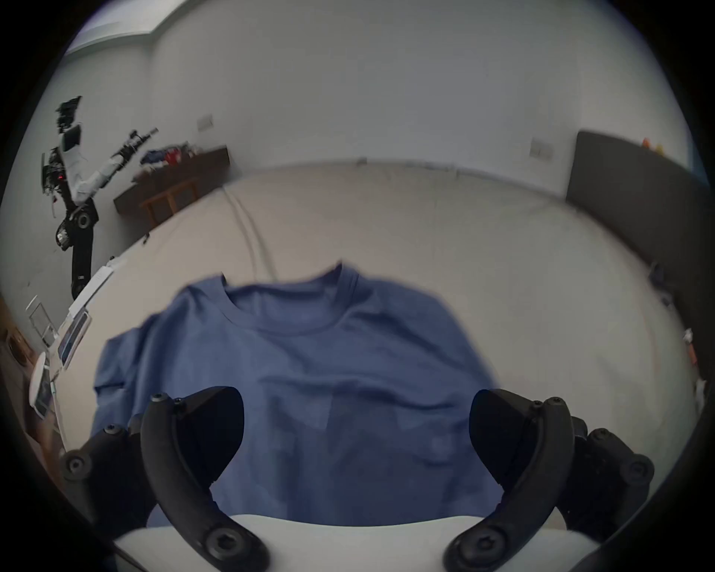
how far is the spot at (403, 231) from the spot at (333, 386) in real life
Roughly 33.6 cm
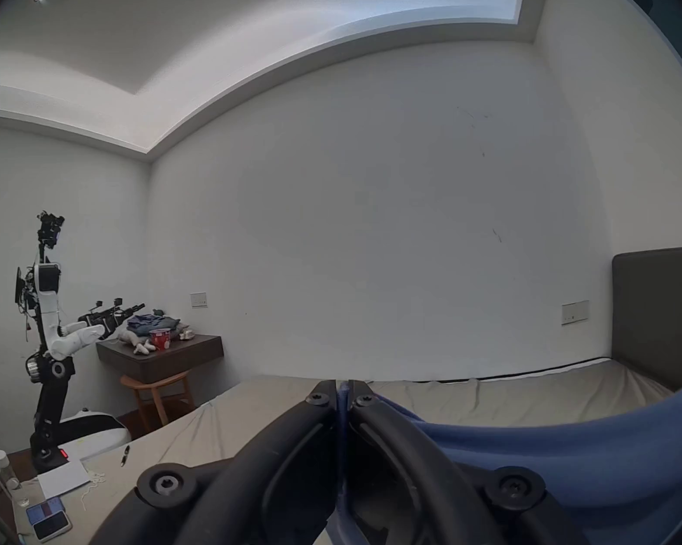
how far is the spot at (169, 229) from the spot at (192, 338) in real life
Roughly 91.8 cm
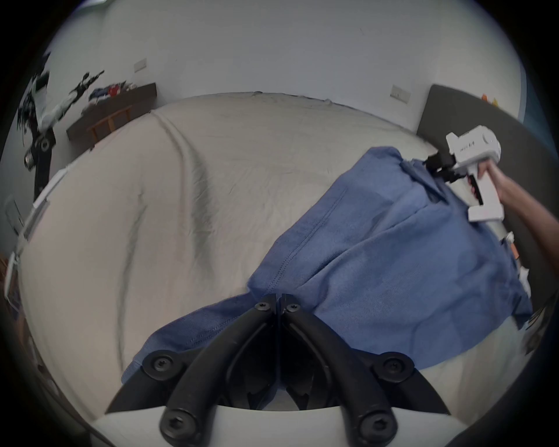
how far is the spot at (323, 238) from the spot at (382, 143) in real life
Roughly 43.9 cm
